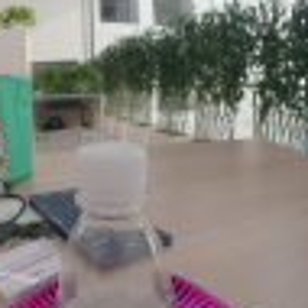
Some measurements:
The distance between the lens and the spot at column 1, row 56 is 2.56 meters.
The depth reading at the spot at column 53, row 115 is 3.04 meters.
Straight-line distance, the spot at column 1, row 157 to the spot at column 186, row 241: 0.43 meters.
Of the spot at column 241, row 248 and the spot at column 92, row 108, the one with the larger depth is the spot at column 92, row 108.
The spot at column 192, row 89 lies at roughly 3.37 meters from the camera.
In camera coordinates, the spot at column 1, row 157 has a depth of 0.55 meters.
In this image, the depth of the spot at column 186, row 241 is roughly 0.39 meters.
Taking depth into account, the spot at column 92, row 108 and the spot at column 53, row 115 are 0.47 meters apart.
